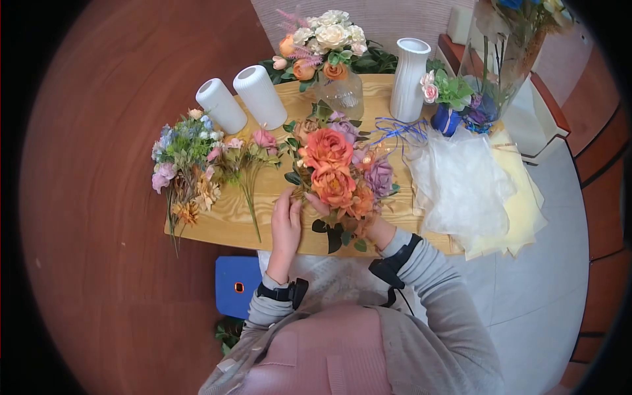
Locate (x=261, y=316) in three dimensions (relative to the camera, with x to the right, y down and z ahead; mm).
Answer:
(-137, 239, 345)

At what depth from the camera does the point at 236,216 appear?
509 millimetres

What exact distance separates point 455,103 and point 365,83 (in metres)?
0.350

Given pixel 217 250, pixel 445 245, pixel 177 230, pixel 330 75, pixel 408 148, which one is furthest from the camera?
pixel 217 250

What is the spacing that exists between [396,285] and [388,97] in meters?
0.530

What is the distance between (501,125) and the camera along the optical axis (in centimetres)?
43.3

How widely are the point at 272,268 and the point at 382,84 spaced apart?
62.9 cm

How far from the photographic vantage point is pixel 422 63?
335mm

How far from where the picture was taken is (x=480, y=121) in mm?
460

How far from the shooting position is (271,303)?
14.00 inches

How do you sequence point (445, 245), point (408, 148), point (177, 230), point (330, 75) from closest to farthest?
point (330, 75) < point (445, 245) < point (408, 148) < point (177, 230)

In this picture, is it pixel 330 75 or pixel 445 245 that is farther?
pixel 445 245

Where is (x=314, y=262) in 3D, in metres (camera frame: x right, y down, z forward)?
(-0.042, 0.192, 0.593)

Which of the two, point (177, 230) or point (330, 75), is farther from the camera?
point (177, 230)

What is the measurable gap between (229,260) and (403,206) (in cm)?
75.8

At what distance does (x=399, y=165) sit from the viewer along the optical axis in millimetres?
473

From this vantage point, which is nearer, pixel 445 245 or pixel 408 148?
pixel 445 245

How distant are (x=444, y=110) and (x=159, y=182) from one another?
0.851 meters

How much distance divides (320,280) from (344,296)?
107mm

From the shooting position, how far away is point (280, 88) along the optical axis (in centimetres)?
68.2

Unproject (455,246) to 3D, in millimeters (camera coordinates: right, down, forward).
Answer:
(283, 107, 380)

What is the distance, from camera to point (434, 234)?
0.407m

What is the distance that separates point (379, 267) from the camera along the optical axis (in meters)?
0.366
